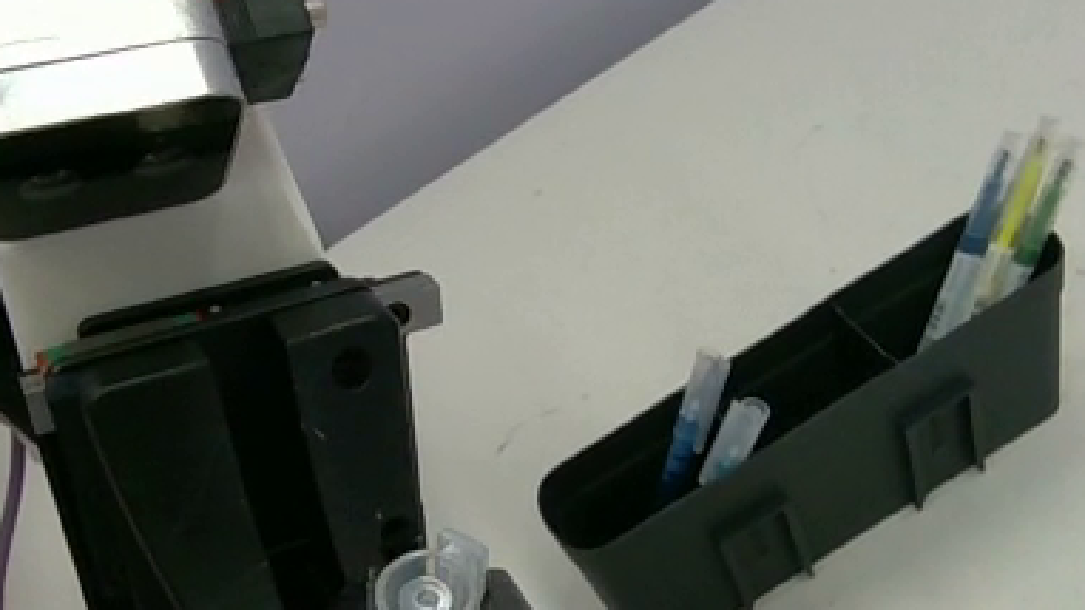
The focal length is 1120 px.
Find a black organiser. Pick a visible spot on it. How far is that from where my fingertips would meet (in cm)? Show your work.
Where the fingertips would meet: at (435, 563), depth ≈ 14.9 cm
Black organiser: at (881, 418), depth ≈ 46.2 cm
Forward = object depth − fingertip depth = 46.2 − 14.9 = 31.3 cm
Right of the fingertips ≈ 18.2 cm
Down from the fingertips ≈ -2.2 cm
Total distance = √(forward² + right² + down²) = √(31.3² + 18.2² + (-2.2)²) = 36.3 cm
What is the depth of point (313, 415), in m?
0.193
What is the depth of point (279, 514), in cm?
20.9
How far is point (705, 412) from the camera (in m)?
0.471
